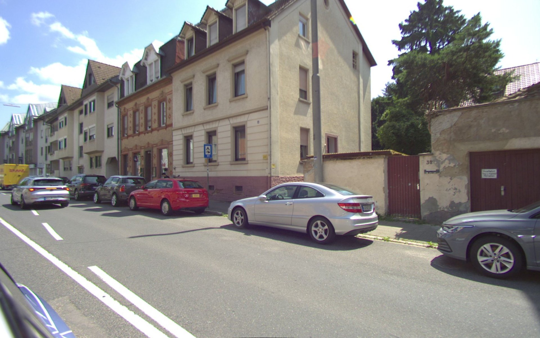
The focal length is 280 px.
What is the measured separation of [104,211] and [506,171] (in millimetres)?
14647

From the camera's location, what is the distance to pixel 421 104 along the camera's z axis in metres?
18.8

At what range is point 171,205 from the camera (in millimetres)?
10441

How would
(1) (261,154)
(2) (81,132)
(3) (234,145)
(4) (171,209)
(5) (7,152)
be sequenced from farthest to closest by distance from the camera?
(5) (7,152) > (2) (81,132) > (3) (234,145) > (1) (261,154) > (4) (171,209)

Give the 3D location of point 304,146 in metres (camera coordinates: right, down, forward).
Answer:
(2.07, -1.16, 15.16)

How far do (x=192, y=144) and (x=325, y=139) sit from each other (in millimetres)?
8023

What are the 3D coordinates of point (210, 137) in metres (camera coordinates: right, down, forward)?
(-3.22, -1.72, 16.24)

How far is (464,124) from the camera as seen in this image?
25.7 feet

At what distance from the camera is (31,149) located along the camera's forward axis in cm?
4850

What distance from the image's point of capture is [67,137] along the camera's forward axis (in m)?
35.4

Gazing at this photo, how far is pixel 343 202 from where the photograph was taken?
20.3 feet

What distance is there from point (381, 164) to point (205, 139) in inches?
404

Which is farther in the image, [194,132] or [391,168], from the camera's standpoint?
[194,132]

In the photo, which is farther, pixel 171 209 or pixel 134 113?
pixel 134 113

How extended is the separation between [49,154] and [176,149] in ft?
120

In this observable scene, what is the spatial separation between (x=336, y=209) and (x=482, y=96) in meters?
17.1

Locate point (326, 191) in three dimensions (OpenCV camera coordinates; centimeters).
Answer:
(141, 54, 655)

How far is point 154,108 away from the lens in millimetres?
20750

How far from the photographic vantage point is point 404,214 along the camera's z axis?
9187 millimetres

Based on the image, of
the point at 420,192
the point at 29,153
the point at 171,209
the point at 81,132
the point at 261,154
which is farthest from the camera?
the point at 29,153

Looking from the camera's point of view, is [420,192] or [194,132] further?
[194,132]

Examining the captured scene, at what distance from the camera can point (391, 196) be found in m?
9.44

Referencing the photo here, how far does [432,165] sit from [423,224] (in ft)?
5.69
